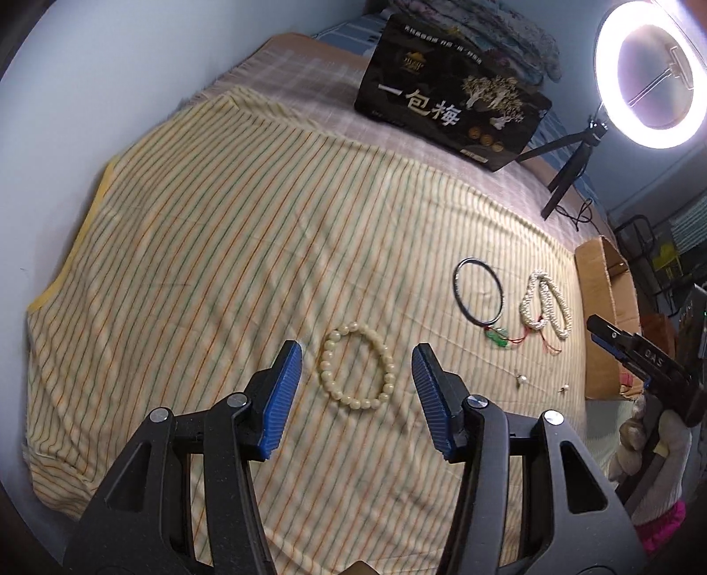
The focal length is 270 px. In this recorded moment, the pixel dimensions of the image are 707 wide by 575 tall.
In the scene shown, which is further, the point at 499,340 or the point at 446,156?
the point at 446,156

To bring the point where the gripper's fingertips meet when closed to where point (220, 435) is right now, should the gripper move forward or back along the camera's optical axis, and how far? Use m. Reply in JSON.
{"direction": "back", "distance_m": 0.069}

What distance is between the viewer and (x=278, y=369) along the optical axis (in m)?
0.099

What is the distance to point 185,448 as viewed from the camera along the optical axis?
61mm

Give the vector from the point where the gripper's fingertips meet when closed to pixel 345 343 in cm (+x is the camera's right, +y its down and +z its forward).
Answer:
(-0.6, 1.2, 6.4)

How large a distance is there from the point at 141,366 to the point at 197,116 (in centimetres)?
24.7

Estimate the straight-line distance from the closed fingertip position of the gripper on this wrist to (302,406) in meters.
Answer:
0.073

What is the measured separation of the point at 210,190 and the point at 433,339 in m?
0.224

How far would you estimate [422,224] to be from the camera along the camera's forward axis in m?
0.257

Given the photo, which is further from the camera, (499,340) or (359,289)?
(499,340)

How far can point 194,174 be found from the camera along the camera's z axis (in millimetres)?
199

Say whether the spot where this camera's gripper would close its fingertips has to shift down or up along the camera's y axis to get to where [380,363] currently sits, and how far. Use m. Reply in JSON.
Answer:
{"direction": "down", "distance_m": 0.028}

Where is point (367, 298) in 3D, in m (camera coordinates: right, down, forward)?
(0.011, 0.015, 0.212)

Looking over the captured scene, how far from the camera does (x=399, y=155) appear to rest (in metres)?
0.277

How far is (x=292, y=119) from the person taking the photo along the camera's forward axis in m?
0.259

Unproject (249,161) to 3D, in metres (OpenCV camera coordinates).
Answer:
(-0.095, -0.107, 0.221)

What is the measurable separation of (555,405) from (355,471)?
0.248m

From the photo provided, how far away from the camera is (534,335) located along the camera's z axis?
25.4 cm

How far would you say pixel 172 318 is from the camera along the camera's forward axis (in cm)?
16.0

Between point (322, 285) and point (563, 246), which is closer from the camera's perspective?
point (322, 285)

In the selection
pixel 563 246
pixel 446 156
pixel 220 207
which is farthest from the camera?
pixel 563 246

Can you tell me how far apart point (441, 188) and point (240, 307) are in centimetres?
24.2

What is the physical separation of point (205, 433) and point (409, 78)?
355 mm

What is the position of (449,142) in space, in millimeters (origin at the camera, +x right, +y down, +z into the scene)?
(129, -182, 317)

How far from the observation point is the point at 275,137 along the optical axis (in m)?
0.240

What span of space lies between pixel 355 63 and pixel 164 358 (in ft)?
1.633

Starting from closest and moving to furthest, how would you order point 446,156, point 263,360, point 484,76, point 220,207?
point 263,360, point 220,207, point 484,76, point 446,156
